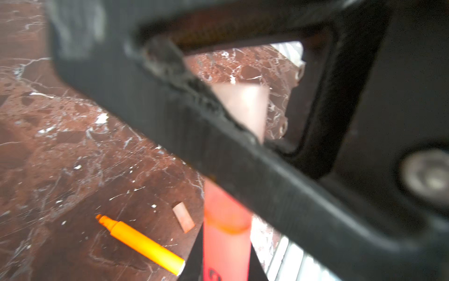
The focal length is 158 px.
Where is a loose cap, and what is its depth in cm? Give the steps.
Pixel: (183, 217)
Edges: (177, 205), (190, 229)
Size in pixels = √((190 − 177)² + (229 − 205)²) = 27 px
Physical size ≈ 3.7 cm
Depth = focal length × physical size ÷ size in pixels = 158 × 3.7 ÷ 27 = 21.7 cm
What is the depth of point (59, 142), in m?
0.22
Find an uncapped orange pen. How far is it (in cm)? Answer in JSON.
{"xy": [143, 242], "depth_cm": 19.0}
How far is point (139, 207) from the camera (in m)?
0.22
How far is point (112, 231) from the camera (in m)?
0.19
